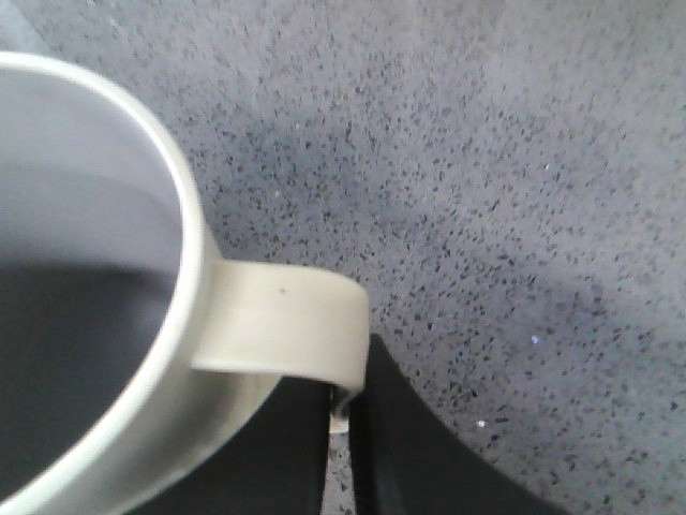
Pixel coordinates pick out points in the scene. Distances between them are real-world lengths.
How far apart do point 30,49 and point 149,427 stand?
0.868 ft

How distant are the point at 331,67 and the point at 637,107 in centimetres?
13.6

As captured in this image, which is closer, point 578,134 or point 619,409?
point 619,409

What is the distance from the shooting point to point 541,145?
225 mm

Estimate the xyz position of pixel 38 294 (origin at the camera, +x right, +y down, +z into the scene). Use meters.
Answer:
(-0.089, 0.014, 0.156)

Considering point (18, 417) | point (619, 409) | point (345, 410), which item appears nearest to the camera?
point (345, 410)

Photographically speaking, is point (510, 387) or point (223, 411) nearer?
point (223, 411)

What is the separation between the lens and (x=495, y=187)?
219 mm

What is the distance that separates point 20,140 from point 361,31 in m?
0.188

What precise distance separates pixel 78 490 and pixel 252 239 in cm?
15.2

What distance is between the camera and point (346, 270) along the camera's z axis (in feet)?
0.692

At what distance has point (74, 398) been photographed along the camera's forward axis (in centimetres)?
16.0

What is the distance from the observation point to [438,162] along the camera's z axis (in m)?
0.227

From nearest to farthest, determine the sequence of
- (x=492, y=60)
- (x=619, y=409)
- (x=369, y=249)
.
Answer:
(x=619, y=409), (x=369, y=249), (x=492, y=60)

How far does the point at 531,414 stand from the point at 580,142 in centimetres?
11.5

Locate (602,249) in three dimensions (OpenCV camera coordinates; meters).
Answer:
(0.101, 0.002, 0.205)

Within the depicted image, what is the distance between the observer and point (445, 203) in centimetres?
21.9

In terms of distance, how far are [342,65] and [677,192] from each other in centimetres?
15.4

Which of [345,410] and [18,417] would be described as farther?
[18,417]

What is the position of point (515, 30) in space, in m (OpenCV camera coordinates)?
(0.083, -0.101, 0.252)

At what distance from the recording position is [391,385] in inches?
3.50

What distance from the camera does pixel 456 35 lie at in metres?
0.255

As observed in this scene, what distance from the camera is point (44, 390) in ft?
0.519
